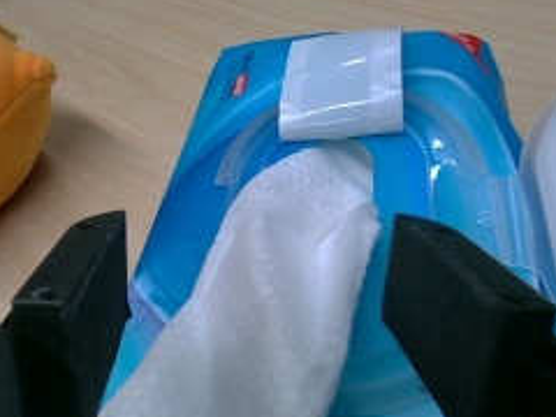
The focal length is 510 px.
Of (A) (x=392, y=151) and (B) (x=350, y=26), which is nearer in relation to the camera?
(A) (x=392, y=151)

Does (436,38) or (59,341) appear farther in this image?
(436,38)

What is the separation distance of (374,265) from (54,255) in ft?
0.260

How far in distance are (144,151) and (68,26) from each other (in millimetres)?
191

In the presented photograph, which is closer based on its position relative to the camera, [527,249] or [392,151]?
[527,249]

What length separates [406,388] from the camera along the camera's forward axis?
121 millimetres

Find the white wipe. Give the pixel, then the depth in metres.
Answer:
[262,281], 0.098 metres

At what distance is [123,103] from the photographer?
1.021ft

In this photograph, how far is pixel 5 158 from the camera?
8.99 inches

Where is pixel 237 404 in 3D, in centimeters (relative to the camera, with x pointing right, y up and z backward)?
(-0.7, -3.4, -8.6)

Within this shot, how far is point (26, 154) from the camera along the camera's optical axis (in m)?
0.240

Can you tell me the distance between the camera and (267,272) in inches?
3.98

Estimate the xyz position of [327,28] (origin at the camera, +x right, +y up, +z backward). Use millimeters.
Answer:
(31, 117, -337)

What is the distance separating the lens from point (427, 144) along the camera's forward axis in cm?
15.6

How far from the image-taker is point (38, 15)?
417 mm

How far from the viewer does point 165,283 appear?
0.488 ft

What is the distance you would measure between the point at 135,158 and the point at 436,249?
21.8cm

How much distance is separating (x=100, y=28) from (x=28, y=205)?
18.7 cm
